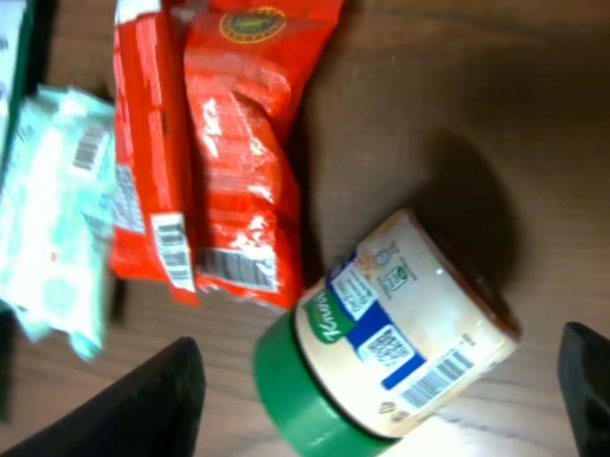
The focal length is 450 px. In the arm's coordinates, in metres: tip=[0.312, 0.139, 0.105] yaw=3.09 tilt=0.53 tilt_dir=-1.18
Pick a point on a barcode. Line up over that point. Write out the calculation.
Barcode: pixel (455, 364)
Spot straight below the gripper: (408, 322)
Gap right in the picture: about 0.015 m
Gap up in the picture: about -0.014 m
Picture right, in the arm's axes = (cos(yaw), sin(yaw)) = (cos(3.09), sin(3.09)) = (-0.999, 0.052)
Picture up, in the arm's axes = (-sin(yaw), cos(yaw)) = (-0.052, -0.999)
Move = gap right * picture right + gap up * picture up = 0.015 * (-0.999, 0.052) + (-0.014) * (-0.052, -0.999) = (-0.014, 0.015) m
New position = tip + move = (0.312, 0.139) + (-0.014, 0.015) = (0.298, 0.154) m
Distance to move = sqrt((-0.014)^2 + 0.015^2) = 0.021 m
Lined up already (within 0.02 m)? 0.021 >= 0.02, so no
